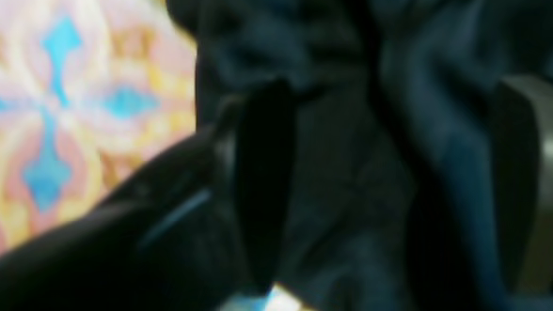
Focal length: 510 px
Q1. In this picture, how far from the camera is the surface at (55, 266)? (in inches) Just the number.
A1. 2.8

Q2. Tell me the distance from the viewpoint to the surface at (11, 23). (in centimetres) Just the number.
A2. 19.0

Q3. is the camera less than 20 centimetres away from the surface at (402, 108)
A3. Yes

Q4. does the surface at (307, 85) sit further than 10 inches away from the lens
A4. No

